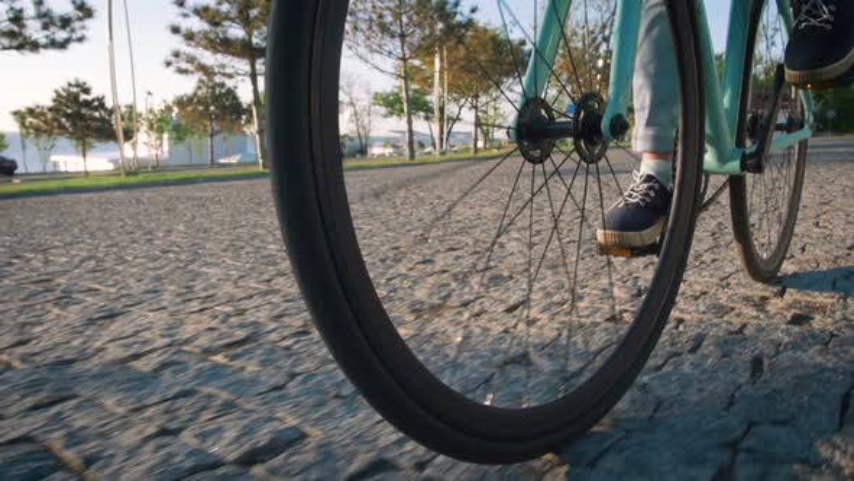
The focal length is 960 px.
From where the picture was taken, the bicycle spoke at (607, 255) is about 1139 millimetres away.
